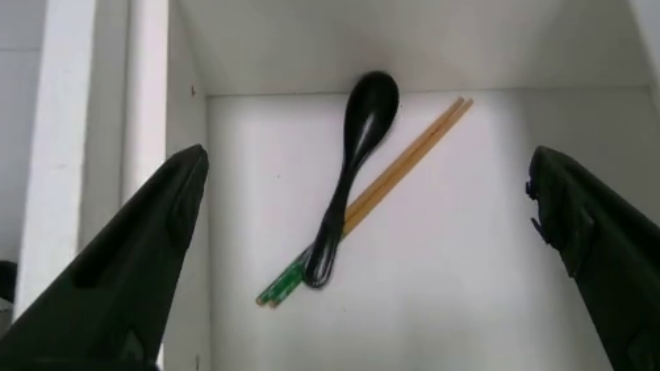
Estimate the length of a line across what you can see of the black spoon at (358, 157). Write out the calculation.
True size ≈ 16.3 cm
Edges: (326, 281), (381, 72)
Apparent size = √((381 - 326)² + (281 - 72)²) = 216 px
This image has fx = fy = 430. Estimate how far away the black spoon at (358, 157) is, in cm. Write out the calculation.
Distance from the camera = focal length · true size / apparent size = 430 · 16.3 / 216 = 32.4 cm
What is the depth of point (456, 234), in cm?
34.3
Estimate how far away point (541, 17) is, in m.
0.289
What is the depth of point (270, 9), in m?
0.257
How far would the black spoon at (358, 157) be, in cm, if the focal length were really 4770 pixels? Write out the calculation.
Distance from the camera = focal length · true size / apparent size = 4770 · 16.3 / 216 = 360.0 cm
